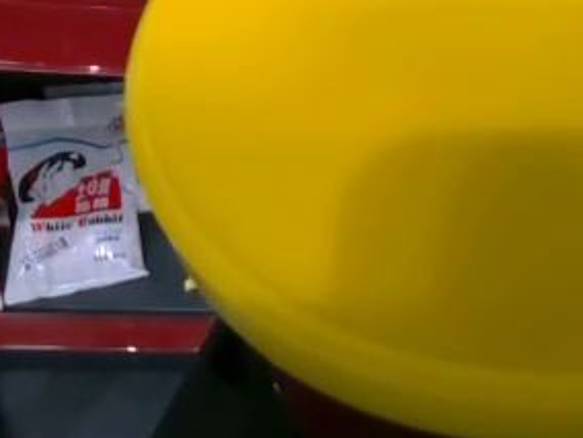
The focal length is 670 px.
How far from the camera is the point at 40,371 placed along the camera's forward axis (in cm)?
109.7

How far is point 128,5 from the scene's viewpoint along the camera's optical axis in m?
0.347

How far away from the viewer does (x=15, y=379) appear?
3.590 feet

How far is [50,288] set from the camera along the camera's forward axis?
0.716 meters

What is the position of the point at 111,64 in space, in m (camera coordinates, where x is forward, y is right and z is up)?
(0.363, -0.090, 0.078)

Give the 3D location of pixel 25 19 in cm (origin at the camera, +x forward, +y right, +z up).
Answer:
(35.6, -12.9, 9.8)

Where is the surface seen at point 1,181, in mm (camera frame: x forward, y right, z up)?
(746, -292, 38)

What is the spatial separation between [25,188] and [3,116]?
9.0cm

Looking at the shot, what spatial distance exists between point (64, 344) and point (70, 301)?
0.168ft

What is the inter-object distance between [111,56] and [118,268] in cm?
39.0

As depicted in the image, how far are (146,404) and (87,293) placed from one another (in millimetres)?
399

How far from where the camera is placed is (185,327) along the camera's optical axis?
0.710 metres

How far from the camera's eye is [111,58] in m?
0.361

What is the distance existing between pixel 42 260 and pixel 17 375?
1.488 feet

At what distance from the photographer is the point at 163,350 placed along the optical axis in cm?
72.7

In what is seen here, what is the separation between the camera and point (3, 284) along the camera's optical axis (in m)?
0.731

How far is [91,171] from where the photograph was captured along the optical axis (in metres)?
0.741
